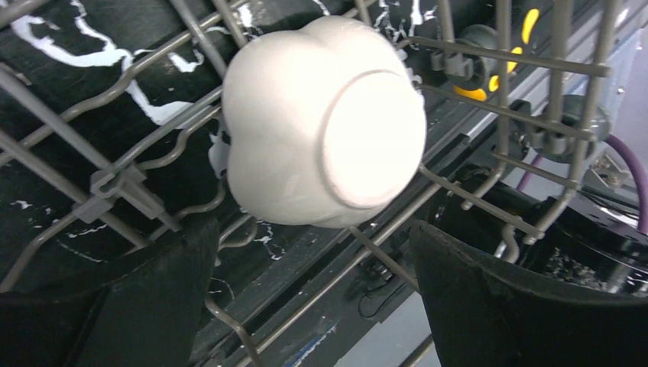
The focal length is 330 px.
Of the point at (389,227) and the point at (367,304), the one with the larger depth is the point at (367,304).
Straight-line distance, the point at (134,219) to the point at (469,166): 0.241 metres.
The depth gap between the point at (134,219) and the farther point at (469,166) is 0.125 metres.
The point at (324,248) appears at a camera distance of 0.226 metres.
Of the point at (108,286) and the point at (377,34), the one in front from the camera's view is the point at (108,286).
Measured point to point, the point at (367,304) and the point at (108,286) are 0.248 metres apart.
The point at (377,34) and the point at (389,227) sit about 0.149 metres from each other.
